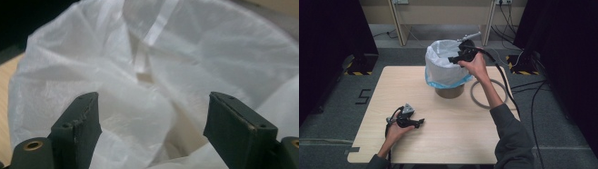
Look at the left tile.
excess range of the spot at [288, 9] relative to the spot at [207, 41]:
103.7 centimetres
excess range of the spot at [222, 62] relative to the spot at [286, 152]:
13.9 centimetres
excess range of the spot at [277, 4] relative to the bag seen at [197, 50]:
105.5 centimetres
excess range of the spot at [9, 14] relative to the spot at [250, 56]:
102.7 centimetres
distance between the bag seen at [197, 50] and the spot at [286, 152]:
16.0 centimetres
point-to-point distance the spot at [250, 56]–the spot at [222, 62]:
2.6 centimetres
